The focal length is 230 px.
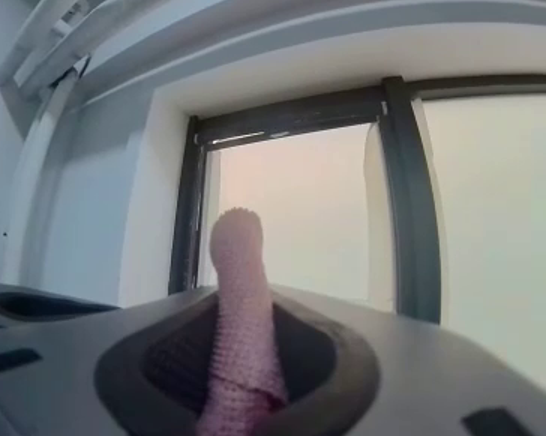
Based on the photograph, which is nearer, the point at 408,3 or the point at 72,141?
the point at 408,3

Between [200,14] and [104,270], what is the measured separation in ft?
3.40

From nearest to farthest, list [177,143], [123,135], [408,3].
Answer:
[408,3], [123,135], [177,143]

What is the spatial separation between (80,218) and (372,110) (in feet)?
4.21

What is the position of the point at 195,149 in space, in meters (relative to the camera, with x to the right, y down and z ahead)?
(-0.358, -0.316, 0.971)

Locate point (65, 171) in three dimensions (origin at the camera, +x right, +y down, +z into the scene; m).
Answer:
(-1.125, -0.207, 0.912)

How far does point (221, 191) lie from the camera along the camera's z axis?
979mm

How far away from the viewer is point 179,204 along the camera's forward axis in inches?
36.70

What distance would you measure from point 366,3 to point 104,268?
51.61 inches

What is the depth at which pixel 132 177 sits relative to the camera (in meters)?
0.70

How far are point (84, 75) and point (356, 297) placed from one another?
1666mm

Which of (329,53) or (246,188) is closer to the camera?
(329,53)

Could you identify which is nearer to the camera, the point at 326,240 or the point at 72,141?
the point at 326,240

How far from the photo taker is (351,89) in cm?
79.4

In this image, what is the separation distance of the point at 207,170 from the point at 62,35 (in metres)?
1.08

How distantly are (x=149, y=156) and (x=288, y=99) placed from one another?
2.043ft

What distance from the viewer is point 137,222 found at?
2.346 ft

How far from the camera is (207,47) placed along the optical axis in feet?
2.33

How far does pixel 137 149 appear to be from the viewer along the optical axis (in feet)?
2.37

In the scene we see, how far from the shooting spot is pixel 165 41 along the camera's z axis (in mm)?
715

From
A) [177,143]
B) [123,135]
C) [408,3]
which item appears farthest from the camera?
[177,143]

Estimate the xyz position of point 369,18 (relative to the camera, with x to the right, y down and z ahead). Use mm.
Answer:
(332, -606, 525)

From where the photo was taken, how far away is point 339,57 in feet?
2.07
